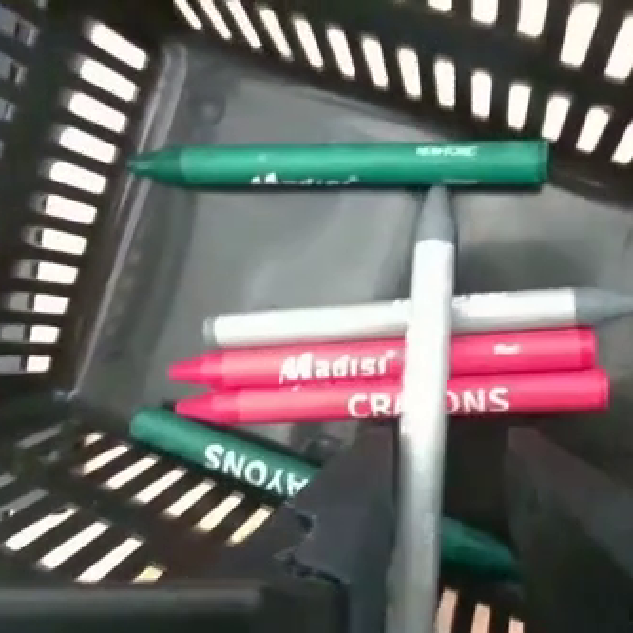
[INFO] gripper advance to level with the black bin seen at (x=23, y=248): 3 centimetres
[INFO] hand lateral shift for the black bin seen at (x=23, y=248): 9 centimetres left
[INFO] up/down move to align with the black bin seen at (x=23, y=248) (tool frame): 3 centimetres up
